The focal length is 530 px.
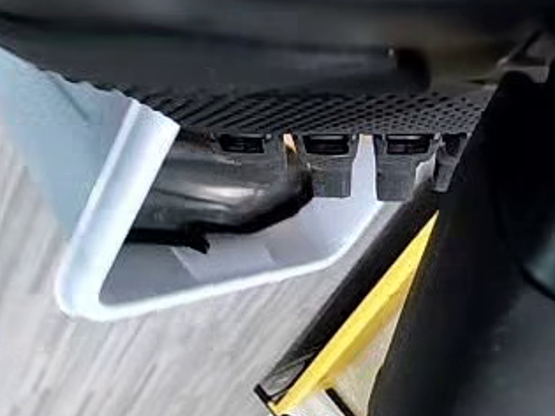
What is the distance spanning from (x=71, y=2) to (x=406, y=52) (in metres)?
0.037

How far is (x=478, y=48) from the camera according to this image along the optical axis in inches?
2.42

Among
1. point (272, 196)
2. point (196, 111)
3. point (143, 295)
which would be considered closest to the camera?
point (196, 111)

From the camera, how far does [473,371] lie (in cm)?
6.4

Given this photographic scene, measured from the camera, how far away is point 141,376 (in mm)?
1674

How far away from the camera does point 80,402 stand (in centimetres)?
155.8

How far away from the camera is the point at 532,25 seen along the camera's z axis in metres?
0.056

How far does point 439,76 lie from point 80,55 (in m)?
0.045

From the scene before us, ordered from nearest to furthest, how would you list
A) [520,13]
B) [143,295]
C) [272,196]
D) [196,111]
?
[520,13] < [196,111] < [143,295] < [272,196]

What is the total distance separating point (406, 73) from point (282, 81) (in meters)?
0.017

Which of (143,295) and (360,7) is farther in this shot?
(143,295)

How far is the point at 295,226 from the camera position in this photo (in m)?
0.728

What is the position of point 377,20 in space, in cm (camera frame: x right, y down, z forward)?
(1.1, -2.1, 5.9)

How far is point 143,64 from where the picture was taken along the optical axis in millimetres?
72

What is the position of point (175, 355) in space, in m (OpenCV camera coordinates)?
(-0.307, 0.458, 1.728)

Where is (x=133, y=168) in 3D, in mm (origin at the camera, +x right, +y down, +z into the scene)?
(-90, -24, 369)

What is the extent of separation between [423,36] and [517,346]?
38 mm

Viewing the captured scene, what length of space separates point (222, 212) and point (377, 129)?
19.32 inches

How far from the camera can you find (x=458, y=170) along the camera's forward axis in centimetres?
7.0

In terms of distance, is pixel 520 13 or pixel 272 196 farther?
pixel 272 196

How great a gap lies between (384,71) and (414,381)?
0.139 feet

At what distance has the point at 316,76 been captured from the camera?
7.1cm

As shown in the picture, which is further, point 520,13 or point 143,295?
point 143,295
